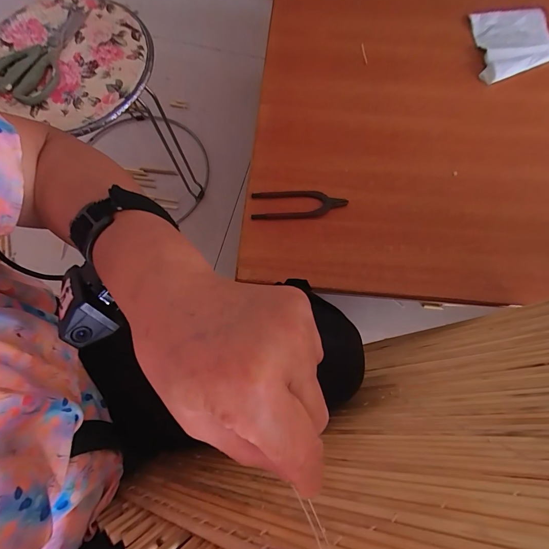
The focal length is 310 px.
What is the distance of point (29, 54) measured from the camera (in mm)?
491

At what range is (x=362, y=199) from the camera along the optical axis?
50.3 centimetres

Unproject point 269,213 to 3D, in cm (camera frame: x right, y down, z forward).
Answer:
(-0.9, -9.9, 50.2)

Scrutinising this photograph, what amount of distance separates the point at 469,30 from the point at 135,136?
0.844m

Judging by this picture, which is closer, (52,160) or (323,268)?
(52,160)

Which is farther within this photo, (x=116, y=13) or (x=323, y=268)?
(x=116, y=13)

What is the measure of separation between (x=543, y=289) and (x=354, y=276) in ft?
0.890

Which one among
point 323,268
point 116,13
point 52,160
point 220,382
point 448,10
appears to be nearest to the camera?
point 220,382

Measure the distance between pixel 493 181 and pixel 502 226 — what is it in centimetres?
7.9

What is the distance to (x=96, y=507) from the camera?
274 mm

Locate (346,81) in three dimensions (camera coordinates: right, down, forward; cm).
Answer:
(12.5, -33.3, 53.6)

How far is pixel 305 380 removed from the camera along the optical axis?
130 millimetres

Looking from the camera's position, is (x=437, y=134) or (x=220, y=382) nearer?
(x=220, y=382)

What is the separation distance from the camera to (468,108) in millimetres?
556

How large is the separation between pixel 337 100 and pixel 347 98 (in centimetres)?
1.8

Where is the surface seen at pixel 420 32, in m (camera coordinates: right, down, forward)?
(0.271, -0.448, 0.576)

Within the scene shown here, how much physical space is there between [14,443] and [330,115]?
59.7cm

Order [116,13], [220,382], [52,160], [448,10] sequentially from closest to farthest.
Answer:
[220,382] → [52,160] → [116,13] → [448,10]

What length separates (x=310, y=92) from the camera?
564mm

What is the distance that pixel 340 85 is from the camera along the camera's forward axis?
0.542 meters

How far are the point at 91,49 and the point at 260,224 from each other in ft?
1.304

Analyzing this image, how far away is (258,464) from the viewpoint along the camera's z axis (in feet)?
0.468

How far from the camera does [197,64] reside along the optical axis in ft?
2.955
